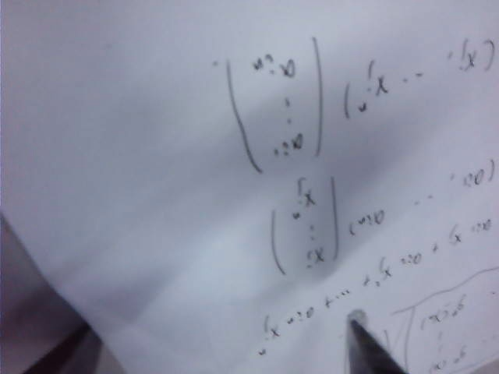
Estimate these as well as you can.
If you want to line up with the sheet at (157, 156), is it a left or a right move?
The side of the gripper that the sheet at (157, 156) is on is the left.
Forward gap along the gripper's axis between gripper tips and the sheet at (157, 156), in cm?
Moving straight along its axis, the tool tip reaches the level of the sheet at (157, 156) after 1.0 cm.
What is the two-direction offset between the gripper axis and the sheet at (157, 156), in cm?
Aligning the claw with the sheet at (157, 156) in the end effector's frame takes 1.3 cm left and 4.5 cm up.
